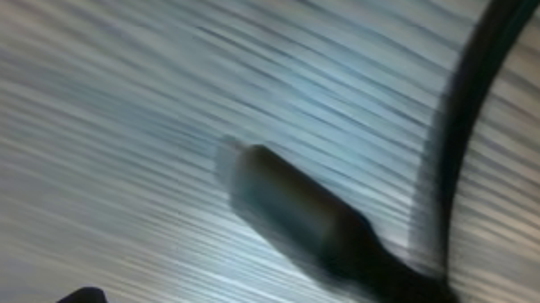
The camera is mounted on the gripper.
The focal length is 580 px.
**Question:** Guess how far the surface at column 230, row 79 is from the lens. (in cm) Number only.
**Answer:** 12.6

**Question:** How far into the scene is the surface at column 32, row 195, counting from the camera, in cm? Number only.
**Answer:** 16.4

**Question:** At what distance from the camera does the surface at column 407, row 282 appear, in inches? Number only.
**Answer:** 6.2

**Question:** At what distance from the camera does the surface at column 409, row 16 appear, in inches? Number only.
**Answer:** 4.2

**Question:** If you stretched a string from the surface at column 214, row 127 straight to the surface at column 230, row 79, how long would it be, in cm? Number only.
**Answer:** 1.4

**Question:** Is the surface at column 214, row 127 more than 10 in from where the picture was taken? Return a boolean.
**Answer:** false

